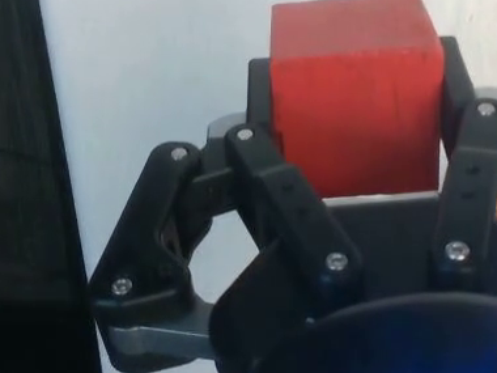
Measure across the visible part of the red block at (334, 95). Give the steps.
Physical size ≈ 4.0 cm
Edge pixels: (273, 99), (440, 90)
Apparent size = √((440 - 273)² + (99 - 90)²) = 167 px
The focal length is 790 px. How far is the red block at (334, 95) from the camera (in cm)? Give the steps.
Depth = focal length · physical size / apparent size = 790 · 4.0 / 167 = 18.9 cm
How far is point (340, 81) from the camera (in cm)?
19.4
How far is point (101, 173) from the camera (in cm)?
49.8
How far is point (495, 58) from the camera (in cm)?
42.3
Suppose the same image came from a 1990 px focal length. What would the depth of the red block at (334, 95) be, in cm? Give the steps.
Depth = focal length · physical size / apparent size = 1990 · 4.0 / 167 = 47.7 cm
